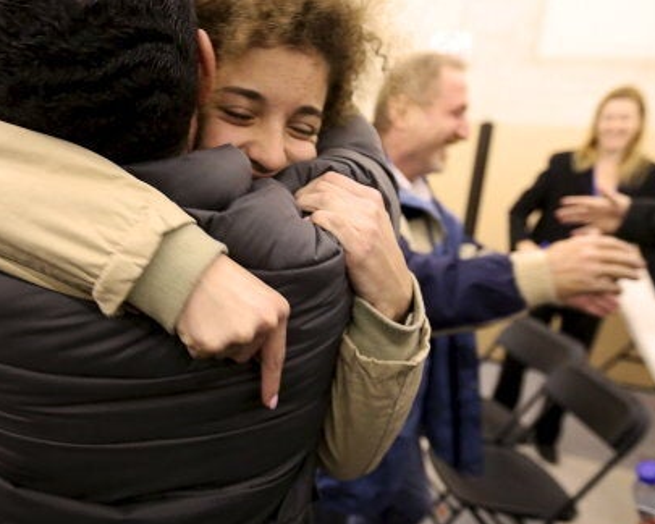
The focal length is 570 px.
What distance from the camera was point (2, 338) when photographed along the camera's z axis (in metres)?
0.53

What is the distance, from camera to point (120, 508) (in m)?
0.63

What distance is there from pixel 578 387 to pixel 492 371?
214 centimetres

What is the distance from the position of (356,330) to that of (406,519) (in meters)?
1.13

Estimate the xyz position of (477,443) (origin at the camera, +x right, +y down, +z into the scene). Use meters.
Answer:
(0.40, 0.49, 1.55)

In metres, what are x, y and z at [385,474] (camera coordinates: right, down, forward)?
(0.14, 0.54, 1.44)

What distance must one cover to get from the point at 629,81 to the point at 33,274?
12.8ft

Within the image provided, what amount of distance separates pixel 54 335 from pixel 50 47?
25cm

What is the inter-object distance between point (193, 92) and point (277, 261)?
18 cm

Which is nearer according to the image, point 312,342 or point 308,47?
point 312,342

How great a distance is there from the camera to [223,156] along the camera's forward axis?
595 millimetres

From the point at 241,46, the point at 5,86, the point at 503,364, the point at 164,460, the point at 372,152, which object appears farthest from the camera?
the point at 503,364

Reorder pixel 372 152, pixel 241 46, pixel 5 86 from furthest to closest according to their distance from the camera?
pixel 372 152
pixel 241 46
pixel 5 86

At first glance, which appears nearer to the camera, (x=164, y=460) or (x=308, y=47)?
(x=164, y=460)

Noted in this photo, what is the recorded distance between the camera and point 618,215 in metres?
1.66

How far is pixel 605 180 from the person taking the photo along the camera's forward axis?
313 cm

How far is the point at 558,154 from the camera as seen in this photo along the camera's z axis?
10.6ft

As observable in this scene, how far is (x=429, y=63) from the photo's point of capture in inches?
58.5

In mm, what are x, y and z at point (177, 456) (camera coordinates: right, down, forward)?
(-163, 211, 608)

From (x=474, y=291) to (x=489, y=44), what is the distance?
309 cm

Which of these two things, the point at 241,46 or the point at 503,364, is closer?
the point at 241,46

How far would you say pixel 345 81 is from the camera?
879mm

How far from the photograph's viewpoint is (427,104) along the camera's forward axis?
4.76ft
